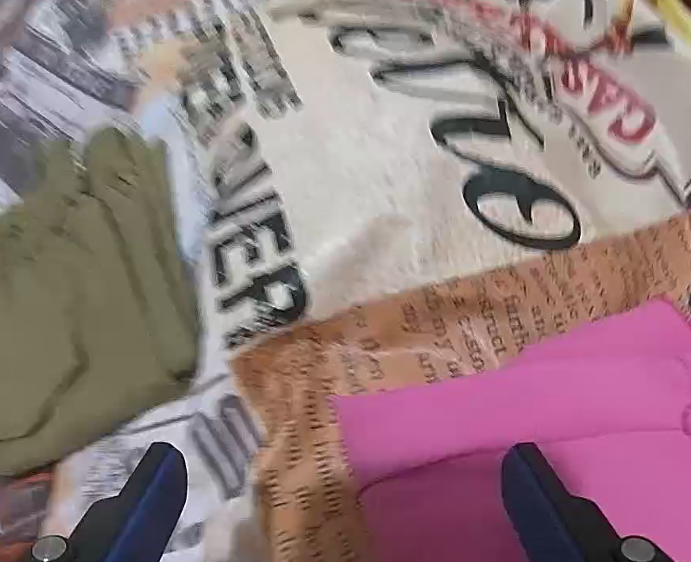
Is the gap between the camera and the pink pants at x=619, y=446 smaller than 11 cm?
nope
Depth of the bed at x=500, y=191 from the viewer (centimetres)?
22.6
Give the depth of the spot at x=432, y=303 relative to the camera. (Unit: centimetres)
21.0
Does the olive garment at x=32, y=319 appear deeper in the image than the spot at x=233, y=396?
yep
